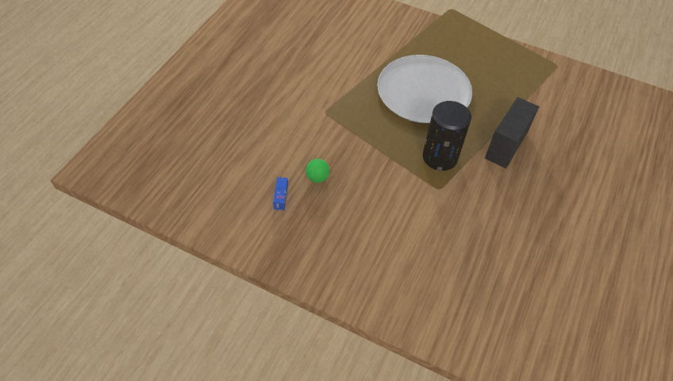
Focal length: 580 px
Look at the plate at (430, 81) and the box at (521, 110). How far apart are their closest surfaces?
Approximately 8 cm.

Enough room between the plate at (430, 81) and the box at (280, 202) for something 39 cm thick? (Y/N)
N.

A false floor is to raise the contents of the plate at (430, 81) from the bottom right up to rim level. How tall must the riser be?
Approximately 1 cm.

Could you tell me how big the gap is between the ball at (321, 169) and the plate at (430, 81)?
Approximately 19 cm.

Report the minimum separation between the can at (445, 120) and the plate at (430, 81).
Approximately 4 cm.

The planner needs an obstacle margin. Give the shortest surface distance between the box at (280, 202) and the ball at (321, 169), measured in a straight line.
Approximately 3 cm.

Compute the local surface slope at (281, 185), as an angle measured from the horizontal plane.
Approximately 1°.

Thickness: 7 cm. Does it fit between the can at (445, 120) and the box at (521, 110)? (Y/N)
N.

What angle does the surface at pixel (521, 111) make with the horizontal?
Approximately 0°.

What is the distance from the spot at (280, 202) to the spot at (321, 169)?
Approximately 9 cm.

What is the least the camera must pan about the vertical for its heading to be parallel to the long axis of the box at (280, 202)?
Approximately 2°.

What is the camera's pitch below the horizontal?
Approximately 55°.

